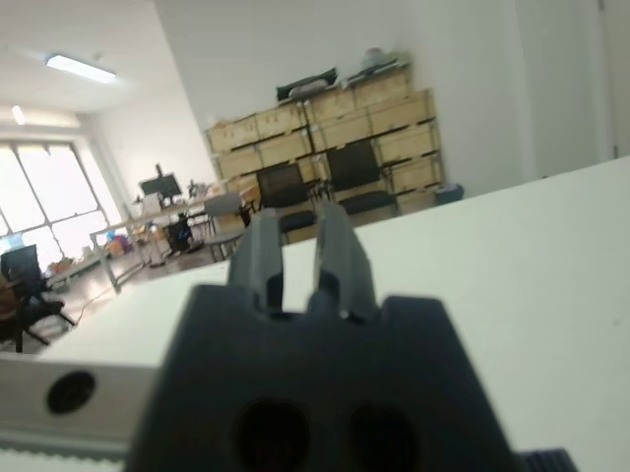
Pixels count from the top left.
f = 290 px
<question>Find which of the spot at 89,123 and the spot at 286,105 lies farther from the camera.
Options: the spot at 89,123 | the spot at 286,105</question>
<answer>the spot at 89,123</answer>
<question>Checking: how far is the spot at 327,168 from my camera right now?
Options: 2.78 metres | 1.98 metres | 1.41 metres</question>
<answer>2.78 metres</answer>
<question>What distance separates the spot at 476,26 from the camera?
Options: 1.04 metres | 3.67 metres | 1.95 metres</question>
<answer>1.95 metres</answer>
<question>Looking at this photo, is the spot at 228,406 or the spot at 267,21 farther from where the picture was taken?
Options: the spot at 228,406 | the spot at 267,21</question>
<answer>the spot at 267,21</answer>
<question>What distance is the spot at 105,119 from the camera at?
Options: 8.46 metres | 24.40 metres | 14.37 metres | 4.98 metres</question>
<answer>4.98 metres</answer>
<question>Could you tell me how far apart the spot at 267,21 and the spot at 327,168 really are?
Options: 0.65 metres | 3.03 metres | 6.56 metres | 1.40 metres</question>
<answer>1.40 metres</answer>
